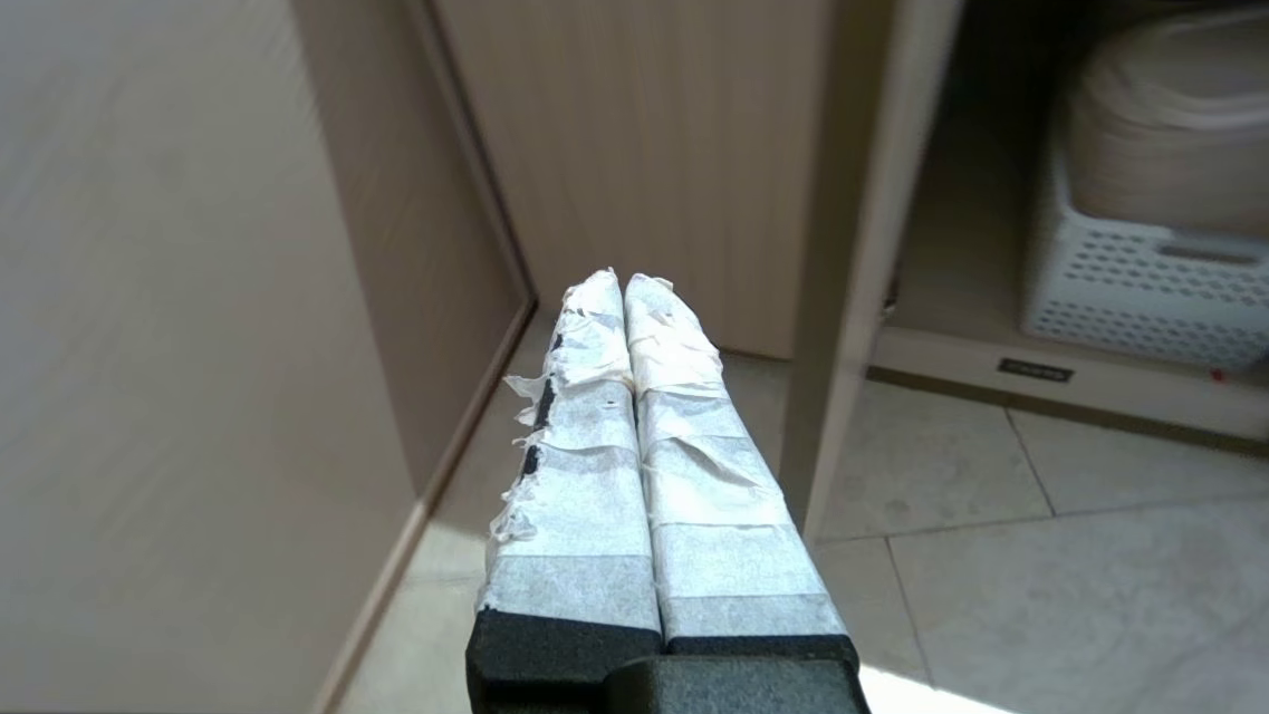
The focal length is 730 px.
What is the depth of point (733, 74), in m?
0.61
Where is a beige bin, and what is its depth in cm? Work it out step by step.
Position in the image: (1172, 99)
Opposite edges: (1170, 18), (1170, 227)
Apparent size = 227 - 18 = 209 px
Physical size ≈ 18.8 cm
Depth = focal length * physical size / apparent size = 730 * 18.8 / 209 = 65.7 cm
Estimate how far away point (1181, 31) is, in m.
0.63
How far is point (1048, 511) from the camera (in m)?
0.81
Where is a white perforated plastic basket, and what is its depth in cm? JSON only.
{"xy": [1143, 289], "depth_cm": 73.6}
